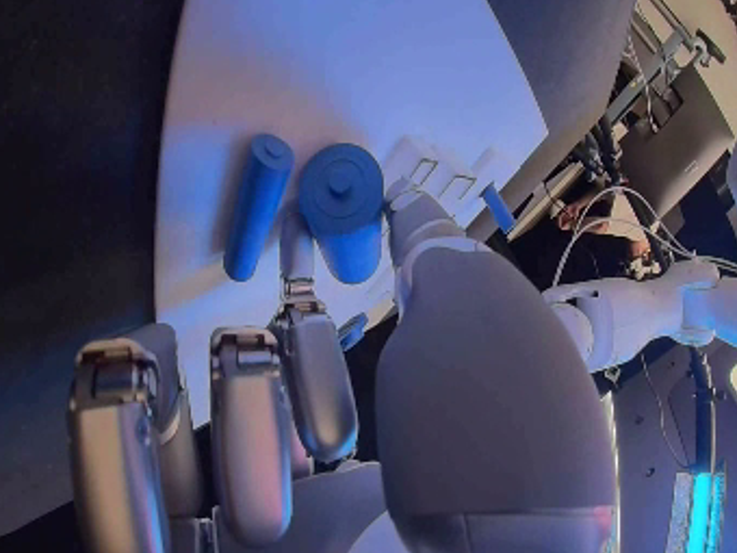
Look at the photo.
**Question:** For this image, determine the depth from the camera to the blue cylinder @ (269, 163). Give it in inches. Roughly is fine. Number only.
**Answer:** 3

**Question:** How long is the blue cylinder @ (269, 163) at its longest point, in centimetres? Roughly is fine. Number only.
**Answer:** 5

